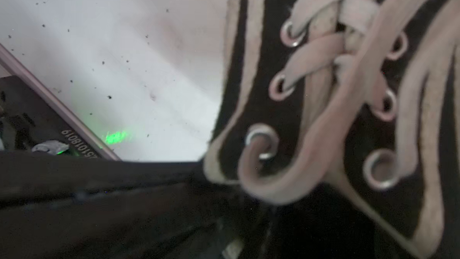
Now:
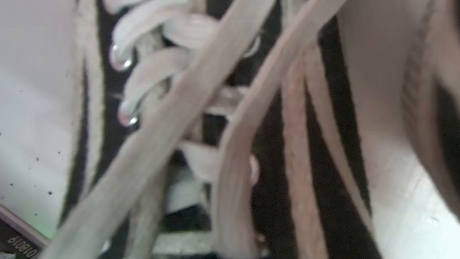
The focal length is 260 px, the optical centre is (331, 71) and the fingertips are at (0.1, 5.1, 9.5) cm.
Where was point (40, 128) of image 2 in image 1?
[117, 32]
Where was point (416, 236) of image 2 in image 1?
out of view
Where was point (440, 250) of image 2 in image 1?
out of view
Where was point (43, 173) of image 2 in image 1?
[106, 77]
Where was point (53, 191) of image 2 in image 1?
[112, 96]
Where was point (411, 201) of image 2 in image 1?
out of view
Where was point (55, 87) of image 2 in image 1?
out of view
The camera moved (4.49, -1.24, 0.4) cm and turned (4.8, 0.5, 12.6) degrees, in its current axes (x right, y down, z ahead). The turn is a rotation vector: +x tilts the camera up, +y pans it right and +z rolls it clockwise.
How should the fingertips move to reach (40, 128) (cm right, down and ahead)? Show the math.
Match in image 1: (117, 32)
Lens distortion: small
Without the rotation = (117, 32) rotated by (-4.8, -0.5, -12.6) degrees = (112, 102)
Parallax in x = 112 - 40 = 72 px
Pixels from centre = 112 - 331 = -219 px
Depth = (focal length × move right - pixels from centre × move ahead) / parallax = (260 × 4.49 - (-219) × 0.4) / 72 = (1167.4 - (-87.6)) / 72 = 1255 / 72 = 17.4 cm
Right of the camera ≈ -19.5 cm
Down from the camera ≈ 3.6 cm
From the fingertips = (right, down, depth) - fingertips = (-19.5, 3.6, 17.4) - (0.1, 5.1, 9.5) = (-19.6, -1.5, 7.9) cm
Would the fingertips close on that exact spot? no
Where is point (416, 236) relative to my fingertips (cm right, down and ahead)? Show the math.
Match in image 1: out of view, so can't triangulate
Depth by eye ≈ 12.1 cm
Right of the camera ≈ 4.0 cm
Down from the camera ≈ 7.2 cm
From the fingertips = (right, down, depth) - fingertips = (4.0, 7.2, 12.1) - (0.1, 5.1, 9.5) = (3.9, 2.1, 2.6) cm
Would the fingertips close on that exact spot? no
